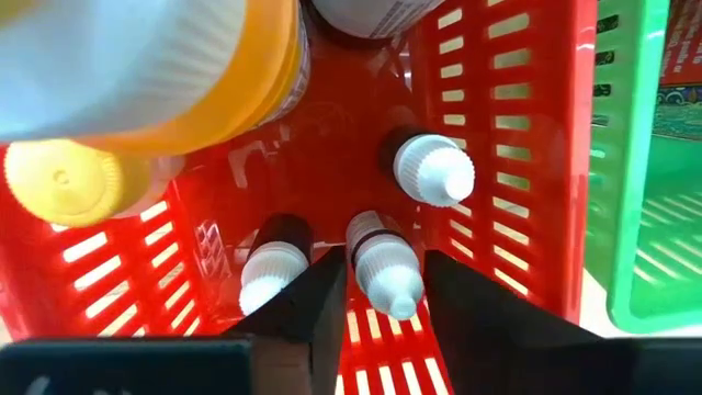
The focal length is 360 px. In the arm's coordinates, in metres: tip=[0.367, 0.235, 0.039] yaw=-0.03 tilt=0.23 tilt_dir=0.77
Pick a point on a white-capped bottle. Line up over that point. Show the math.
White-capped bottle: pixel (386, 267)
Spot straight below the gripper: (386, 262)
Gap right in the image ≈ -0.005 m
Gap up in the image ≈ 0.007 m
Image right, in the arm's axes = (cos(yaw), sin(yaw)) = (cos(-0.03), sin(-0.03)) = (1.000, -0.030)
Image up, in the arm's axes = (-sin(yaw), cos(yaw)) = (0.030, 1.000)
Move = gap right · image right + gap up · image up = -0.005 · (1.000, -0.030) + 0.007 · (0.030, 1.000) = (-0.005, 0.007) m
Goal = tip + move = (0.367, 0.235) + (-0.005, 0.007) = (0.362, 0.242) m
Distance to move = √((-0.005)² + 0.007²) = 0.009 m
Lined up already (within 0.02 m)? 0.009 < 0.02, so yes
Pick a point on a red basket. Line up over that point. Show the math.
Red basket: pixel (527, 165)
Spot straight below the gripper: (386, 262)
Gap right in the image ≈ 0.026 m
Gap up in the image ≈ 0.032 m
Image right, in the arm's axes = (cos(yaw), sin(yaw)) = (cos(-0.03), sin(-0.03)) = (1.000, -0.030)
Image up, in the arm's axes = (-sin(yaw), cos(yaw)) = (0.030, 1.000)
Move = gap right · image right + gap up · image up = 0.026 · (1.000, -0.030) + 0.032 · (0.030, 1.000) = (0.027, 0.031) m
Goal = tip + move = (0.367, 0.235) + (0.027, 0.031) = (0.394, 0.266) m
Distance to move = √(0.027² + 0.031²) = 0.041 m
Lined up already (within 0.02 m)? 0.041 ≥ 0.02, so no
